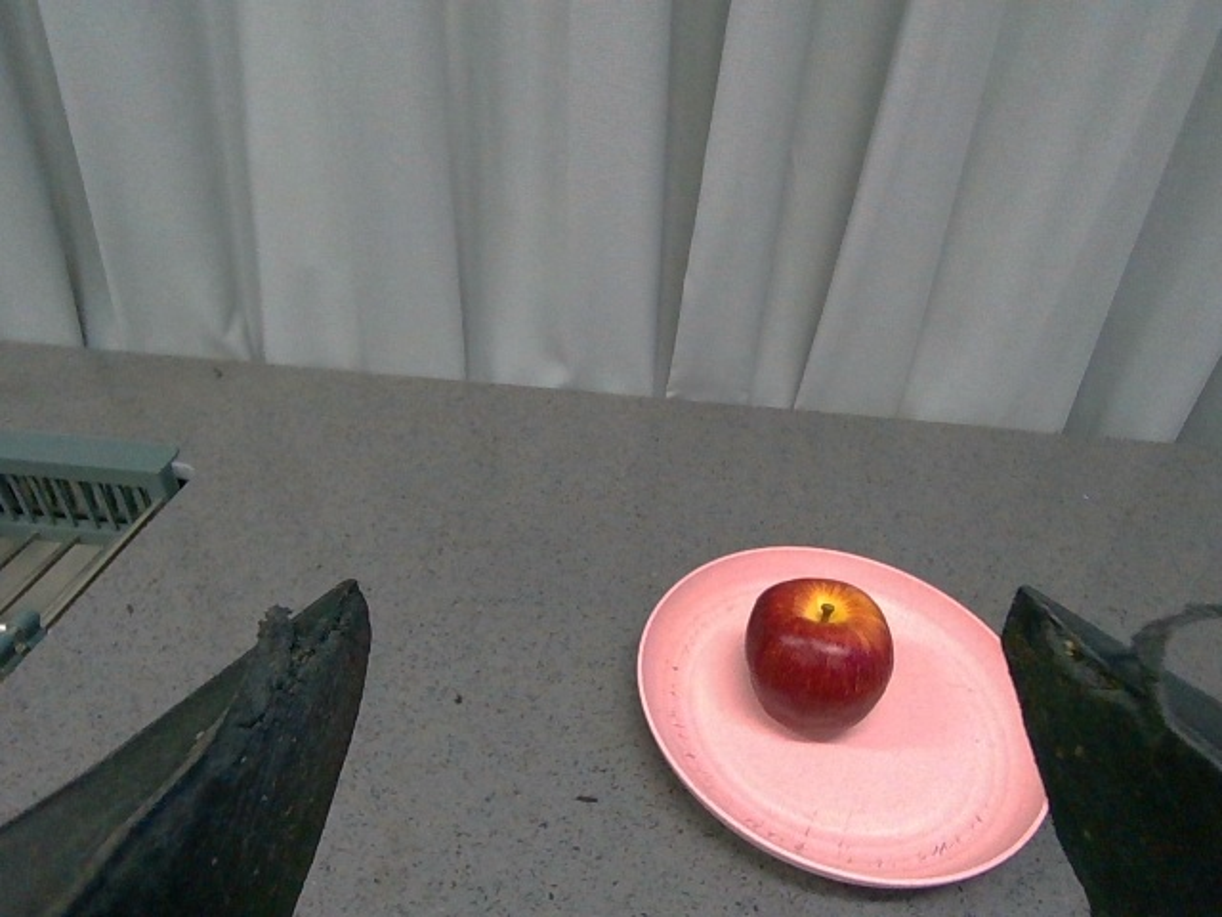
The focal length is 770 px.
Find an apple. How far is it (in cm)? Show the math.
Pixel: (821, 654)
Edges: (819, 579), (819, 736)
Size in the image = 736 − 579 = 157 px
Real size ≈ 8.2 cm
Distance = focal length × real size / size in the image = 770 × 8.2 / 157 = 40.2 cm
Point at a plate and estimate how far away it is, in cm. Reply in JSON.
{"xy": [927, 793], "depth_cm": 39.4}
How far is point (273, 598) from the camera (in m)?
0.493
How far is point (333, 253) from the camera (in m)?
0.703
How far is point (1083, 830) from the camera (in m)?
0.085
